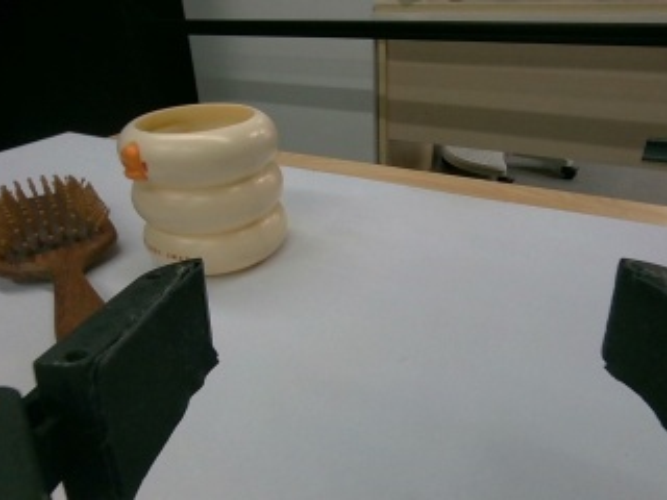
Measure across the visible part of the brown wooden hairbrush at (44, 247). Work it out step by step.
Real span ≈ 8.7 cm
Edge pixels: (13, 278), (97, 197)
Span in pixels = √((97 - 13)² + (278 - 197)²) = 117 px
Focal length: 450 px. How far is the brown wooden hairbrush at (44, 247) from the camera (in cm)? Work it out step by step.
Distance from the camera = focal length × real span / span in pixels = 450 × 8.7 / 117 = 33.5 cm
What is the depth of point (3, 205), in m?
0.344
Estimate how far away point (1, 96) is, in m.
1.014
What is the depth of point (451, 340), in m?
0.255
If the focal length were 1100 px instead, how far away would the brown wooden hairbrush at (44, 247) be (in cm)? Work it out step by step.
Distance from the camera = focal length × real span / span in pixels = 1100 × 8.7 / 117 = 81.8 cm
